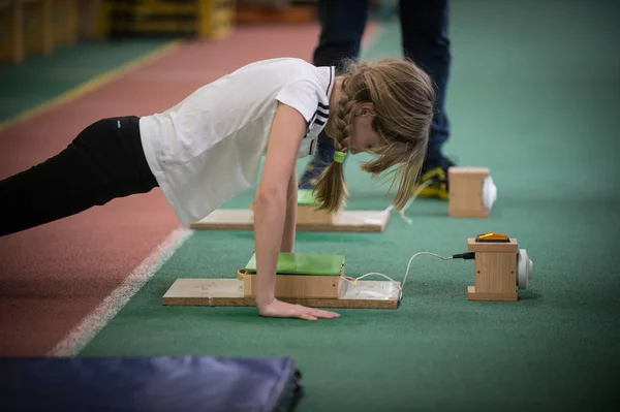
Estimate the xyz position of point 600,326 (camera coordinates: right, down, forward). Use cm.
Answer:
(78, 32, 495)

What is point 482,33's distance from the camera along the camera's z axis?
817 inches

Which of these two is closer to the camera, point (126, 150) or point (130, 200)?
point (126, 150)

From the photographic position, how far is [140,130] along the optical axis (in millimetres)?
5284

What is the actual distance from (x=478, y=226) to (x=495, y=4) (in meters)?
20.4

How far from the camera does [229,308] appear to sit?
17.1 ft

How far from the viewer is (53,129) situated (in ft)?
34.7

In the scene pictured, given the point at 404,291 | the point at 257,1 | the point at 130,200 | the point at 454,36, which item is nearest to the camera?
the point at 404,291

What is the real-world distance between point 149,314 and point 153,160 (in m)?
0.45

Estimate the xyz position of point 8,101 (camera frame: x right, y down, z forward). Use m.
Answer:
(-2.02, -0.70, 12.37)

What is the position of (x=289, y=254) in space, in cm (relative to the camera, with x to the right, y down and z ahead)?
(-6, 14, 544)

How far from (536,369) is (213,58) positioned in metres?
12.7

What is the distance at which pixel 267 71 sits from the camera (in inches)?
206

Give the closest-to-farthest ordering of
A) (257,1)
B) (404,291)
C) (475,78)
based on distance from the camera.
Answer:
(404,291)
(475,78)
(257,1)

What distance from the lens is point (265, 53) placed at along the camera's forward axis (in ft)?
57.4

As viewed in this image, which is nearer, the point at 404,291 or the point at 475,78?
the point at 404,291

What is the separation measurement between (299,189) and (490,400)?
3286 millimetres

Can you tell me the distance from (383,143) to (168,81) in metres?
9.14

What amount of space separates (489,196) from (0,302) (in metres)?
2.48

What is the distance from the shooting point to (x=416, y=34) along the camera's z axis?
7970mm

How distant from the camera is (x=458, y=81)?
14.6m

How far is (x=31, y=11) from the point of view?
16971 millimetres

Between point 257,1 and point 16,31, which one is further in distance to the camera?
point 257,1
